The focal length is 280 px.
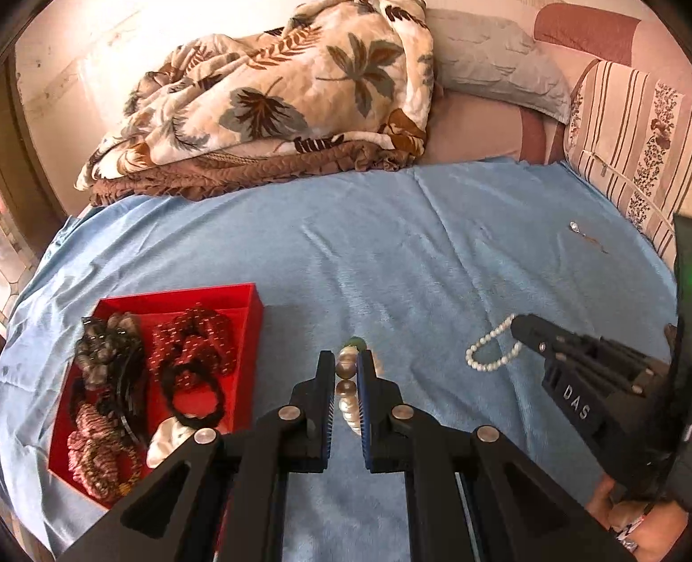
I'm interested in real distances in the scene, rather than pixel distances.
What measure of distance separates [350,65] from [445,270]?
1.180ft

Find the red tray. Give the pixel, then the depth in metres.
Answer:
(255, 319), 0.246 metres

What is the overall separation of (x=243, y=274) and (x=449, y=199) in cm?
31.6

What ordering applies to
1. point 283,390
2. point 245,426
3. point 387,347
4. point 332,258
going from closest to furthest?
point 245,426
point 283,390
point 387,347
point 332,258

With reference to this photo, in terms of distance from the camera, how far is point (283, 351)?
0.794 feet

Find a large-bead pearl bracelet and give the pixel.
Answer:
(347,392)

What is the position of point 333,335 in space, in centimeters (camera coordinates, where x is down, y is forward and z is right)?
(5.1, 25.1, -1.1)

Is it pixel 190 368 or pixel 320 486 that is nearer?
pixel 320 486

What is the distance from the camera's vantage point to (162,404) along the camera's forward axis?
0.197 m

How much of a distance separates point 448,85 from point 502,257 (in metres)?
0.353

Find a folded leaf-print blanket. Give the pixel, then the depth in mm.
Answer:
[282,100], 365 mm

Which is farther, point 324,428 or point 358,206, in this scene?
point 358,206

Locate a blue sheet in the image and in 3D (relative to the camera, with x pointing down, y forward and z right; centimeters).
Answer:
[393, 238], at (-5.2, 33.5, 5.9)

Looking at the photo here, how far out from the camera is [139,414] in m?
0.172

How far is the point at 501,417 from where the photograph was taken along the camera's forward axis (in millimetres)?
180

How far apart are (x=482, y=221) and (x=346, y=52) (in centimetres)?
35.0

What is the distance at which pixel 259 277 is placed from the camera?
1.010ft

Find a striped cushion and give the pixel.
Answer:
[639, 149]

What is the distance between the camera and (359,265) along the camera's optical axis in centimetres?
30.8

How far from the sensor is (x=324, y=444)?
0.071 meters

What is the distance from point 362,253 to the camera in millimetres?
322

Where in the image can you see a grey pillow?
[492,69]

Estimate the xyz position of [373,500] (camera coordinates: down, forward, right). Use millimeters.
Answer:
(155, 148, 19)
